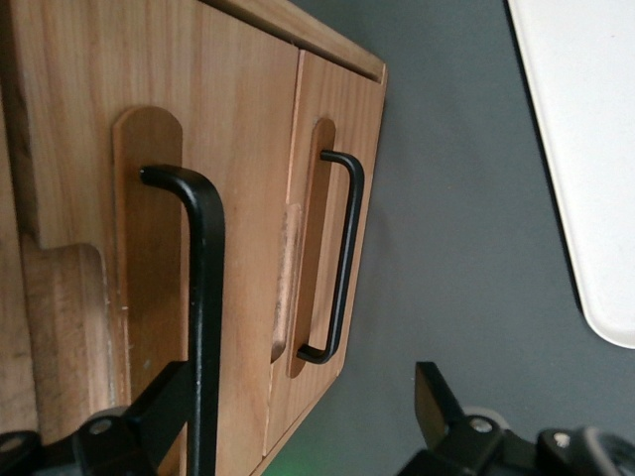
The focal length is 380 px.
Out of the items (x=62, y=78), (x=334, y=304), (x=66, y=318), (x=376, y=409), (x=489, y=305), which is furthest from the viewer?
(x=376, y=409)

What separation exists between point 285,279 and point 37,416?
16.5cm

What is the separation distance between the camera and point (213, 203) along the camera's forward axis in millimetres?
139

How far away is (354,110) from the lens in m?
0.31

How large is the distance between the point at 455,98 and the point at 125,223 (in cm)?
30.9

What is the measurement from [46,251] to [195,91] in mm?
84

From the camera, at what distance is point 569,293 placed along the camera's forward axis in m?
0.34

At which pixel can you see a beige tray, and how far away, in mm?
[585, 149], 308 mm

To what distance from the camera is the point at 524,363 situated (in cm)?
37.0

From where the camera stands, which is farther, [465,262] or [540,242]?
[465,262]

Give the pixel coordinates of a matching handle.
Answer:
(342, 258)

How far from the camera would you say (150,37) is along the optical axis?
0.440 ft

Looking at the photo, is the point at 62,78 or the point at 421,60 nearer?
the point at 62,78

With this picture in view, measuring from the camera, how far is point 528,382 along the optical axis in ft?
1.22

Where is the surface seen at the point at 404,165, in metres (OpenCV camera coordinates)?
(0.082, -0.073, 0.382)

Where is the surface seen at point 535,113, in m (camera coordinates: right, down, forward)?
(0.181, -0.106, 0.321)

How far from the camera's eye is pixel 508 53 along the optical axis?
0.32 m

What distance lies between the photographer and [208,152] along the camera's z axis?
175 mm

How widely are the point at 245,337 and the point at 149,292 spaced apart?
0.10 metres

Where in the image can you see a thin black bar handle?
(205, 297)
